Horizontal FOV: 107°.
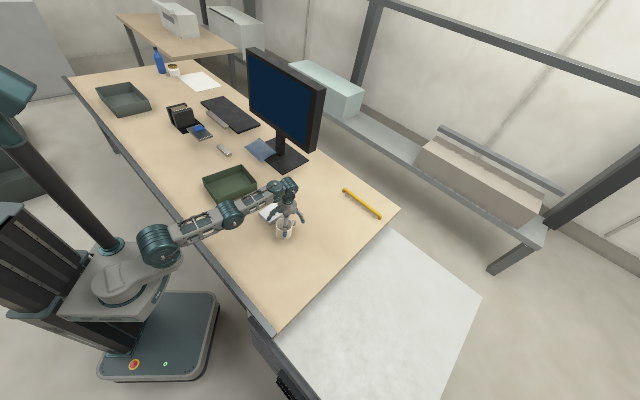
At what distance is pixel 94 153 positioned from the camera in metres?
2.503

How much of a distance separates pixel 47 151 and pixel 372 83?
3912 millimetres

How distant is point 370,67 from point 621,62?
2.438m

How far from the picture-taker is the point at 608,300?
7.567ft

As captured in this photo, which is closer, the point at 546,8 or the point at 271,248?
the point at 271,248

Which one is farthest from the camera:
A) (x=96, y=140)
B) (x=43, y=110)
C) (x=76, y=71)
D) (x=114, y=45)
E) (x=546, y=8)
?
(x=114, y=45)

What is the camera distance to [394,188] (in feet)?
9.460

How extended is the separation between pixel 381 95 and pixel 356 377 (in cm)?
352.3

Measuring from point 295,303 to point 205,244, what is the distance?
1.801 ft

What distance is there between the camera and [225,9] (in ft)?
11.039

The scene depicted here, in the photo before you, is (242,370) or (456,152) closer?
(242,370)

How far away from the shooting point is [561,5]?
206.8 centimetres

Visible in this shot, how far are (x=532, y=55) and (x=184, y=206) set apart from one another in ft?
7.905

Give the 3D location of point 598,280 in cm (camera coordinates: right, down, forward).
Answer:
(283.5, 81.9, 244.8)

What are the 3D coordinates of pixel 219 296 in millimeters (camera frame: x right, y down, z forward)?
(-745, 715, 1782)

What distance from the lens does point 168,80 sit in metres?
2.245

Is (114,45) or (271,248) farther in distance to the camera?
(114,45)

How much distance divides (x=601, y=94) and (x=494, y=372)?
2.558 meters

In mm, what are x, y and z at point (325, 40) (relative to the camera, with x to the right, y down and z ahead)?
(86, -2498, 3767)

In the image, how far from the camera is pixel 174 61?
106.48 inches

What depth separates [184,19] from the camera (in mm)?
2929

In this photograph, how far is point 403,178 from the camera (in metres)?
3.036

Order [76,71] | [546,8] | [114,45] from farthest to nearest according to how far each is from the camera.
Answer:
[114,45]
[76,71]
[546,8]
